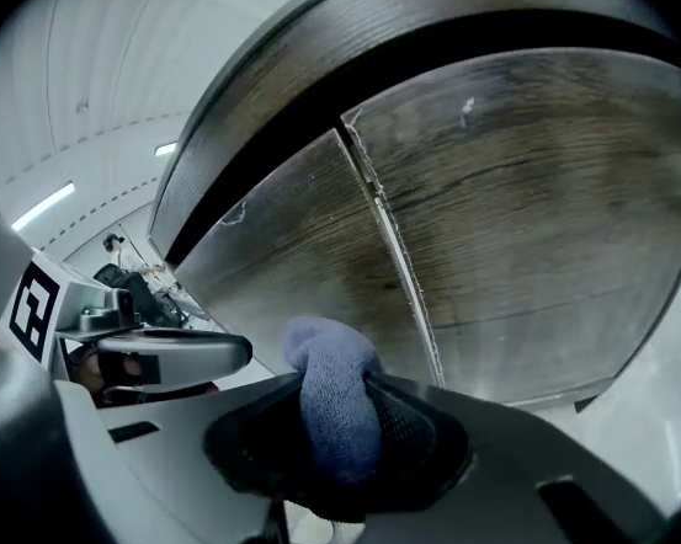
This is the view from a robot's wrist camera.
The camera's distance to the spot at pixel (440, 171) comes out to 0.102 m.
In this image, the depth of the blue cloth at (334, 399) is roughly 0.071 m.
Measured point to point, the spot at pixel (440, 171) and the spot at pixel (363, 118) are 0.057 m apart.
The spot at pixel (309, 334) has a depth from the camera of 0.114 m.
